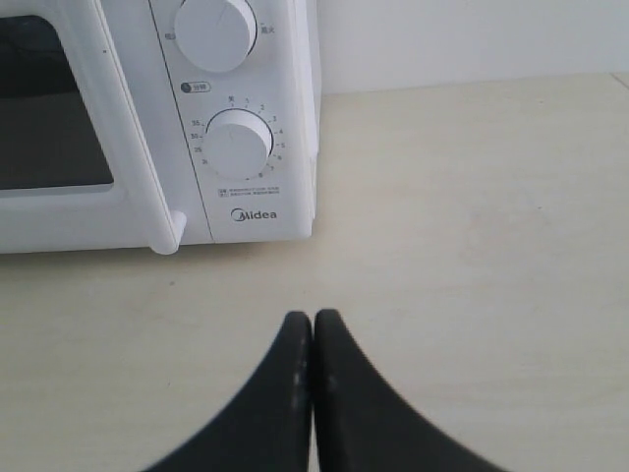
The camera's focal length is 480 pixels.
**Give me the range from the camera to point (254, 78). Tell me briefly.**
Around 12.2 inches.

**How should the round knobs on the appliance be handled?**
Grip a knob lightly by its sides and turn it gently rather than pulling on it.

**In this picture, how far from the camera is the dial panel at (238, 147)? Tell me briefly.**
Estimated at 12.9 inches.

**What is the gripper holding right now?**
Nothing.

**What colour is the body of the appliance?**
The body of the appliance is white.

